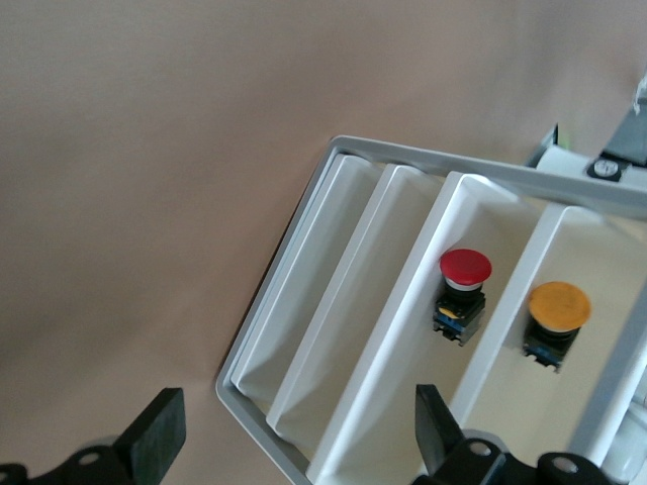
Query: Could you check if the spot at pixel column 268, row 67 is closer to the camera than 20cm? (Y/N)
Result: N
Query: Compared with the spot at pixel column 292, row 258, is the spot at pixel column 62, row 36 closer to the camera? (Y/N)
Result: Y
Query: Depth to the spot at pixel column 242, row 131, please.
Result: 32.4cm
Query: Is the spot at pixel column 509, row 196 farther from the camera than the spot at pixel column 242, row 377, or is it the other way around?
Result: The spot at pixel column 242, row 377
